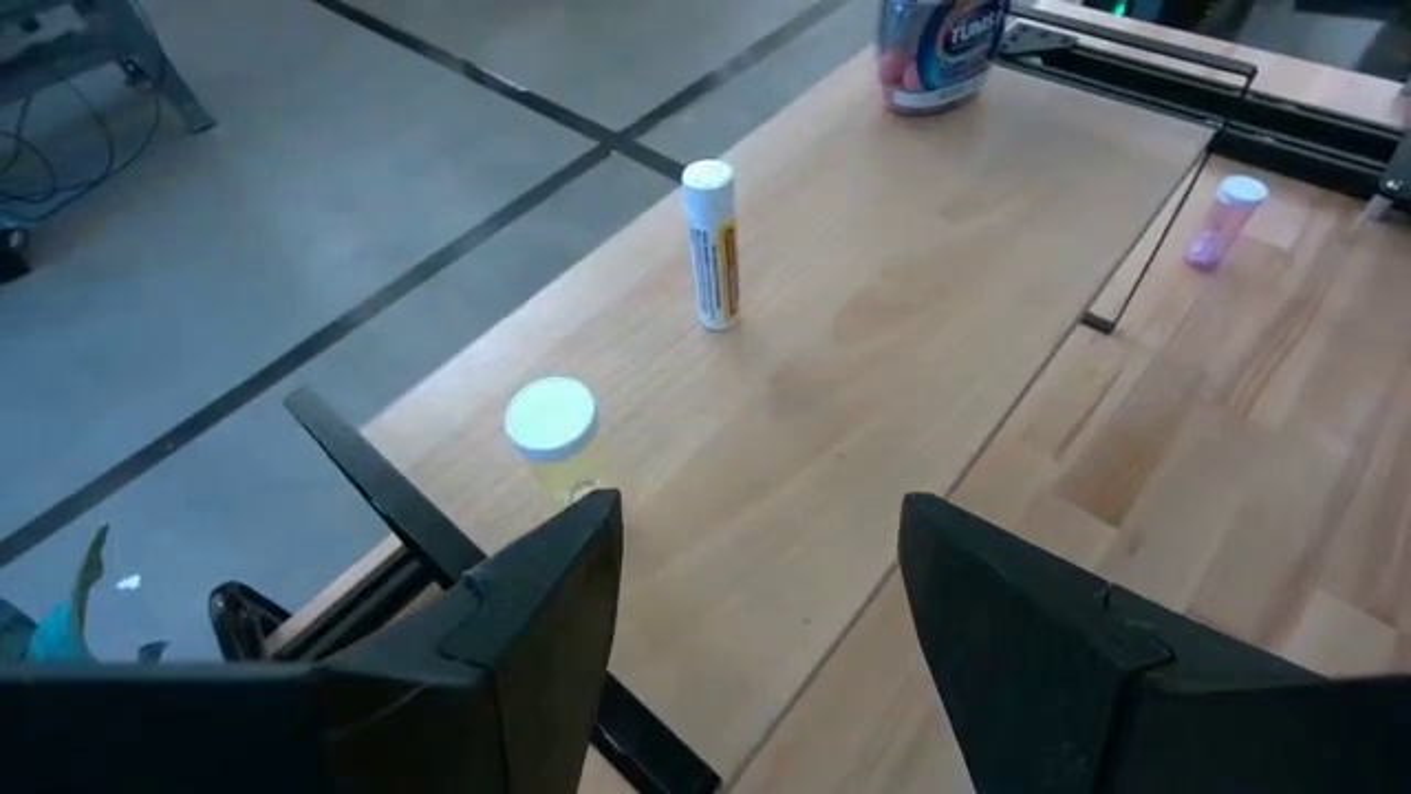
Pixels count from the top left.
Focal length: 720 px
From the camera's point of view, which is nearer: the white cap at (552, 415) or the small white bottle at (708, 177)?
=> white cap
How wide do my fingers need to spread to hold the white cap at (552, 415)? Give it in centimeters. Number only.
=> 2.7
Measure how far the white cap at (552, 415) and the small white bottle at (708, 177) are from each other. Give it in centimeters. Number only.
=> 10.5
